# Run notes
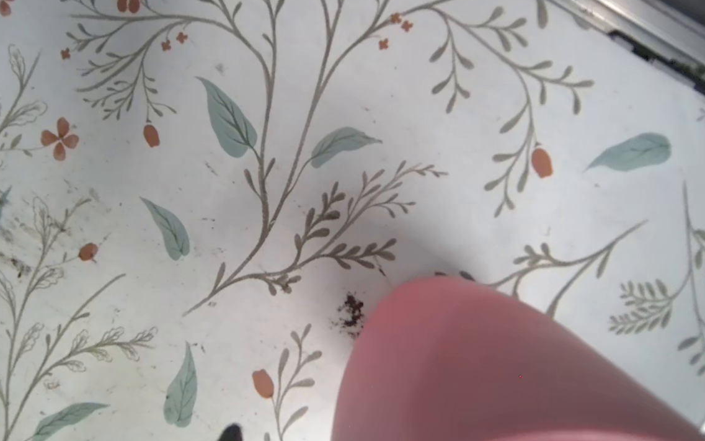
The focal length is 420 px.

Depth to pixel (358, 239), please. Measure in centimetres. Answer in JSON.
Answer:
{"estimate_cm": 16.5}
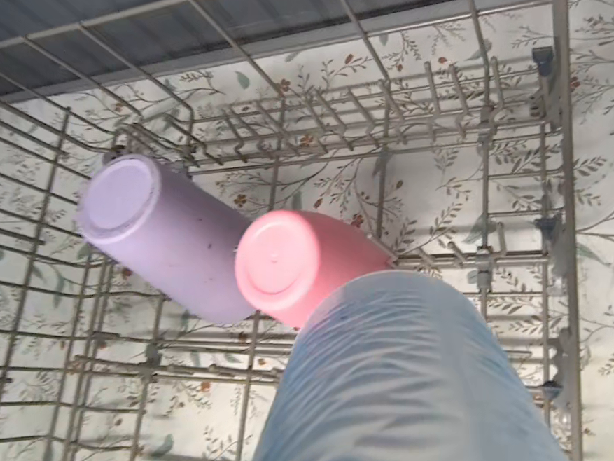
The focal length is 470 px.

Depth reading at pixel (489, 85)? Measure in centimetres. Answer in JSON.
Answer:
{"estimate_cm": 40.5}
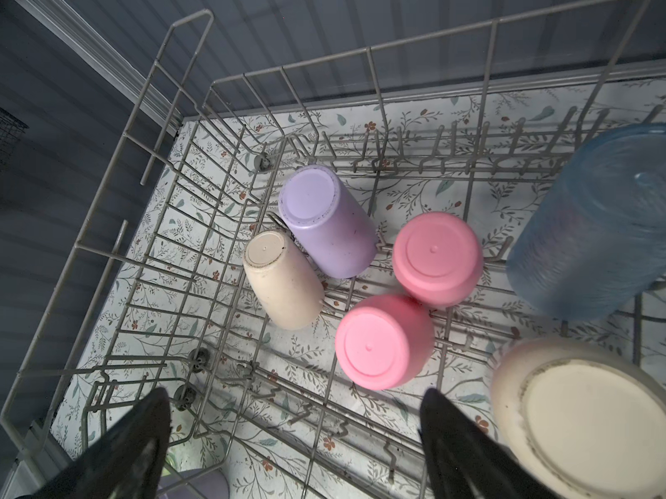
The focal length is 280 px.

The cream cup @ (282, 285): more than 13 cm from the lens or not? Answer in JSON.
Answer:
{"estimate": true}
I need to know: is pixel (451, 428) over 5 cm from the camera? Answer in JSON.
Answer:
{"estimate": true}
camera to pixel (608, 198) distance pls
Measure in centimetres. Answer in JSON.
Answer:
{"estimate_cm": 17.3}
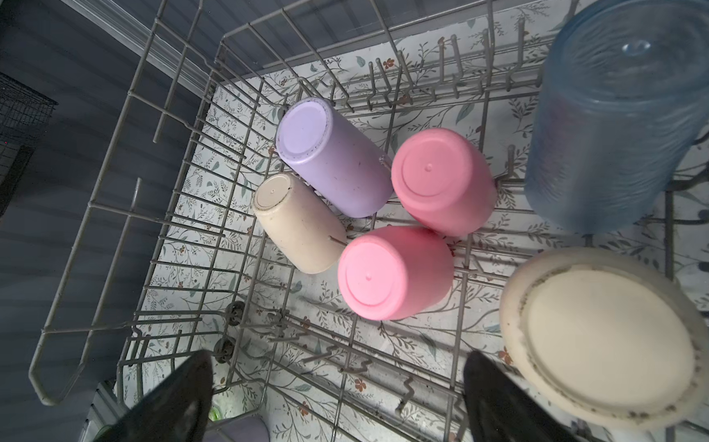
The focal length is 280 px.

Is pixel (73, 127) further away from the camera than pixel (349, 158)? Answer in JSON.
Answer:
{"estimate": true}
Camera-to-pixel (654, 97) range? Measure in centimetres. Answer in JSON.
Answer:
{"estimate_cm": 12.3}
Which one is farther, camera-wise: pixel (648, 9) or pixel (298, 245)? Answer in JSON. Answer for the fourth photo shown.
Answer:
{"estimate": "pixel (298, 245)"}
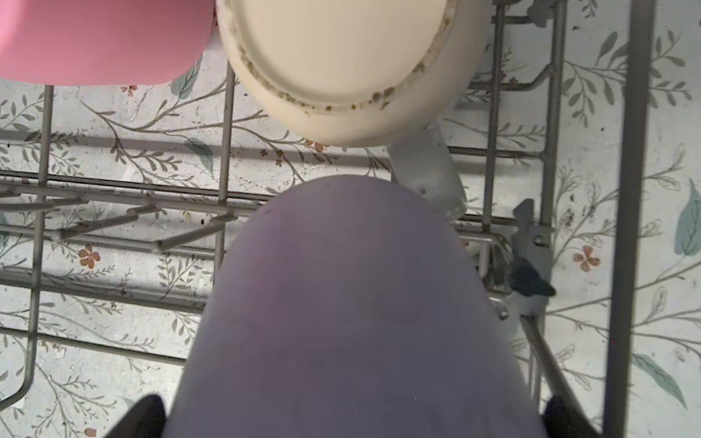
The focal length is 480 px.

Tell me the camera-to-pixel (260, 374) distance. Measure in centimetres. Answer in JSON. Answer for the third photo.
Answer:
{"estimate_cm": 37.0}
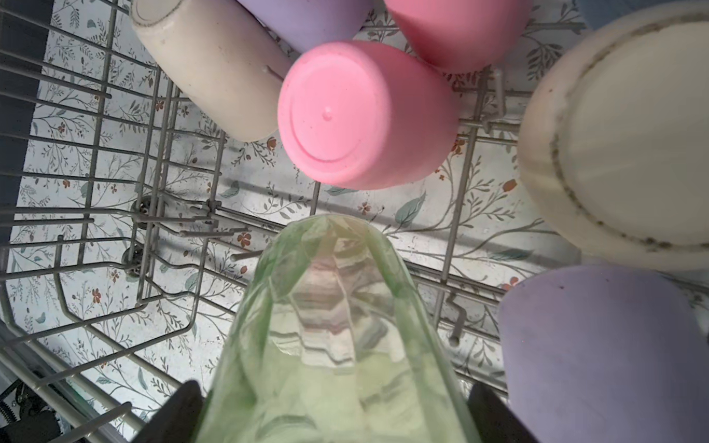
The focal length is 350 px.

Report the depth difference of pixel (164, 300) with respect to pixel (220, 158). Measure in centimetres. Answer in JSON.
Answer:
{"estimate_cm": 7.8}
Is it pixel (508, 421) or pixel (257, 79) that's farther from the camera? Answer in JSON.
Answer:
{"estimate": "pixel (257, 79)"}
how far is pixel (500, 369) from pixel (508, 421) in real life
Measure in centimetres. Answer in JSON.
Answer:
{"estimate_cm": 19.6}
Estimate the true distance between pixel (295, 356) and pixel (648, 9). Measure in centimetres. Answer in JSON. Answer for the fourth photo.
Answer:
{"estimate_cm": 42.8}
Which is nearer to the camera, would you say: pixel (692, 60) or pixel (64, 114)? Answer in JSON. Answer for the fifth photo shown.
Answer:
{"estimate": "pixel (692, 60)"}
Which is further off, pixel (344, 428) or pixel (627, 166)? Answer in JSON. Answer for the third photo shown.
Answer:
{"estimate": "pixel (344, 428)"}
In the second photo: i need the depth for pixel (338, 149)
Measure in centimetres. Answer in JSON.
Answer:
{"estimate_cm": 47.7}
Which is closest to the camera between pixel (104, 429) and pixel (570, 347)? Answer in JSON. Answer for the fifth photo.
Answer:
{"estimate": "pixel (570, 347)"}
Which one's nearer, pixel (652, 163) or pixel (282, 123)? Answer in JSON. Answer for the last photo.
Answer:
{"estimate": "pixel (652, 163)"}
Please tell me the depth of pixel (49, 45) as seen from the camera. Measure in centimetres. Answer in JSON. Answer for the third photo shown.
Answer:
{"estimate_cm": 46.7}
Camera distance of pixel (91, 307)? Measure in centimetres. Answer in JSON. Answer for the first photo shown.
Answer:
{"estimate_cm": 15.6}
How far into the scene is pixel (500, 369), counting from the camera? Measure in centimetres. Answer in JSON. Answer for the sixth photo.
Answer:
{"estimate_cm": 25.8}
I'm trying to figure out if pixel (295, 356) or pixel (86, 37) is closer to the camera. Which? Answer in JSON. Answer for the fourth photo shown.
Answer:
{"estimate": "pixel (295, 356)"}
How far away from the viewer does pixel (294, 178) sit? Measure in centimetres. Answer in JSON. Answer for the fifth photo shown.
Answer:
{"estimate_cm": 27.7}
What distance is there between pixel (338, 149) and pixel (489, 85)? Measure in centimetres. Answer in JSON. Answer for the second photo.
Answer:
{"estimate_cm": 15.6}
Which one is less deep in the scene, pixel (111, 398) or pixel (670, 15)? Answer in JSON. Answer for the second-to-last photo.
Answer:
{"estimate": "pixel (670, 15)"}
